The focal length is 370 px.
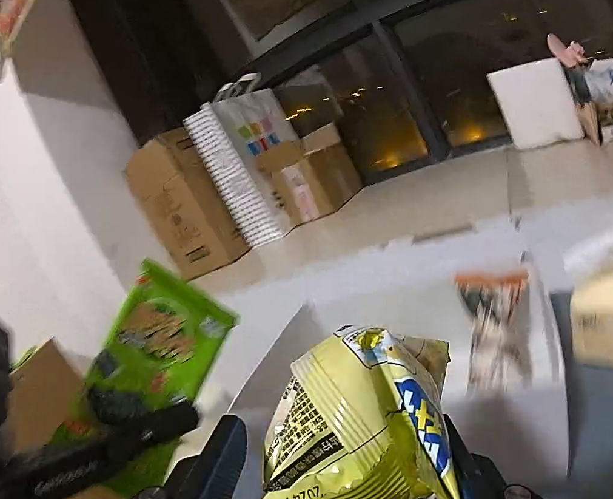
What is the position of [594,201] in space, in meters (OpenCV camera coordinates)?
(0.338, -0.077, 0.349)

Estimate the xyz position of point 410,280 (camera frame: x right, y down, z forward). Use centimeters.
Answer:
(11.8, 3.4, 41.3)

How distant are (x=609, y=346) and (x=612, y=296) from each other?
0.053 m

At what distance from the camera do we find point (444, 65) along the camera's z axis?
0.855 metres

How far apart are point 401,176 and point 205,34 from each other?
0.863 m

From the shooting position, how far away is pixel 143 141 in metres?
1.106

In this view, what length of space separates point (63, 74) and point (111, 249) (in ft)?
1.987

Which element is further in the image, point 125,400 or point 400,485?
point 125,400

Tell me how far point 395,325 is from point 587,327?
0.228 m

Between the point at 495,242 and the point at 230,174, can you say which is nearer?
the point at 495,242

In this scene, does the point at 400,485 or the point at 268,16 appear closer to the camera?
the point at 400,485

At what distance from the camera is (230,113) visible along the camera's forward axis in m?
0.922

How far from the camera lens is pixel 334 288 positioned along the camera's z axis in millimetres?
595

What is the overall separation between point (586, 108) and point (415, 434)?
28.23 inches

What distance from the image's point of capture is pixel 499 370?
287mm

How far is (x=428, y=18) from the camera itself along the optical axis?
0.812 meters

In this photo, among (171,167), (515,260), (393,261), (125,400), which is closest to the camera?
(125,400)

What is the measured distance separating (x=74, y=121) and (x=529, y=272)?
115.3 cm

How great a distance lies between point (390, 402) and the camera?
8.5 cm

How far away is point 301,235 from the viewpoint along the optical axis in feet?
2.820

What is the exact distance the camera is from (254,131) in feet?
3.233

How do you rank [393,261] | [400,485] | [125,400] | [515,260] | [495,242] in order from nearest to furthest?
1. [400,485]
2. [125,400]
3. [515,260]
4. [495,242]
5. [393,261]

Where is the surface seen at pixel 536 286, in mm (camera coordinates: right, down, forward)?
(234, 28, 329)
